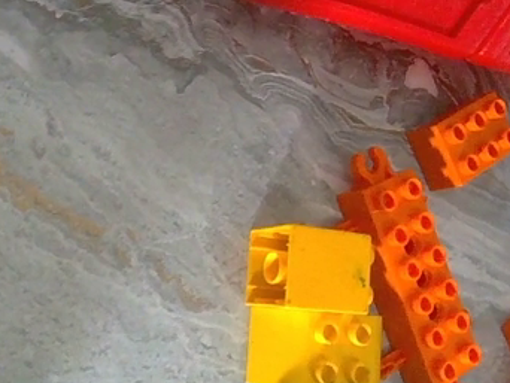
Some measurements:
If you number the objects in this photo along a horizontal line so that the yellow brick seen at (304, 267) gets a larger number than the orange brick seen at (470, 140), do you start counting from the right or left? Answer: right
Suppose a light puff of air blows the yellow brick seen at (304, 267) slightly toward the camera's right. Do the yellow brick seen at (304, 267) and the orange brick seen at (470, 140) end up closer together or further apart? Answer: closer together
